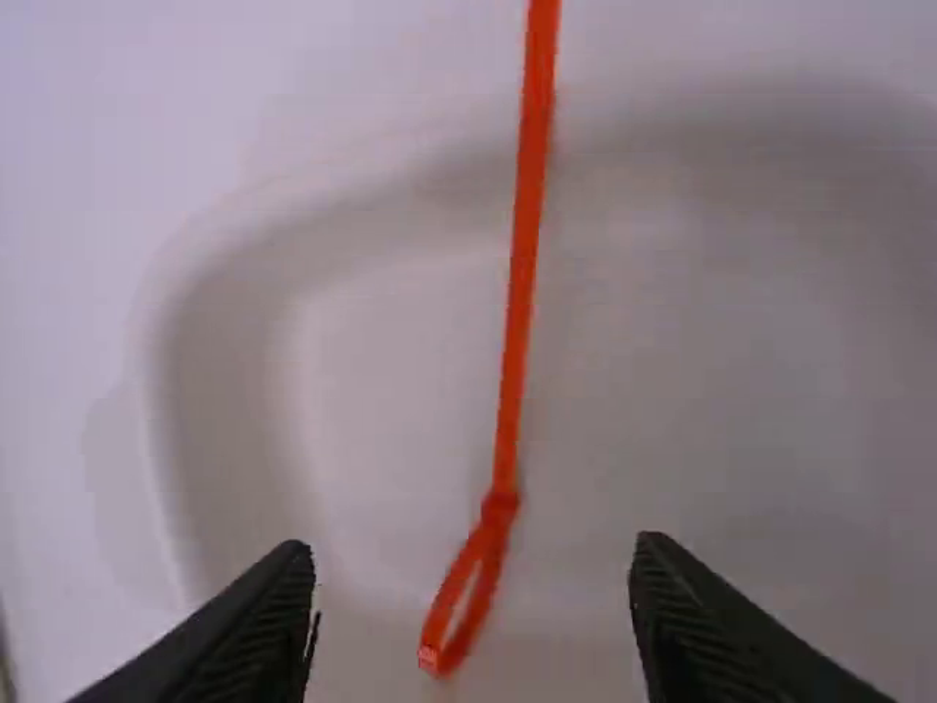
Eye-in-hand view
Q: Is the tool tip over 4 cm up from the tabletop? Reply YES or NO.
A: YES
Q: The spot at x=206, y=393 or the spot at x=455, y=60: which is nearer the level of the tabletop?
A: spot at x=455, y=60
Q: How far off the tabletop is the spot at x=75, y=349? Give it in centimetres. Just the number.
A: 0.0
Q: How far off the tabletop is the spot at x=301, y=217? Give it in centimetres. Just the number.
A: 3.6
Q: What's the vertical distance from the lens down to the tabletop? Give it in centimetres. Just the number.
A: 15.5
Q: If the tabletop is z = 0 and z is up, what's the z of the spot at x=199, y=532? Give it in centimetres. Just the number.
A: 3.6
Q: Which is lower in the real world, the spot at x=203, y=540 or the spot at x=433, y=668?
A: spot at x=433, y=668
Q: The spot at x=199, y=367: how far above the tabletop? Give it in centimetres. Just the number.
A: 3.1
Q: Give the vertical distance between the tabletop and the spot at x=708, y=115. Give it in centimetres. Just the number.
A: 3.5
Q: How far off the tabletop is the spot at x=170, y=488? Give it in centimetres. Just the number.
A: 4.0
